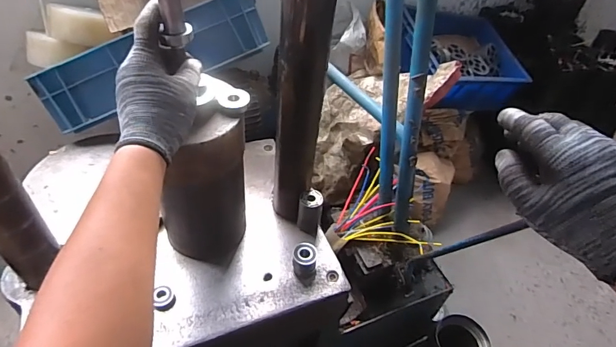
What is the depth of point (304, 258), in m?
0.618
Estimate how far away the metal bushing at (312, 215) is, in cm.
68.7
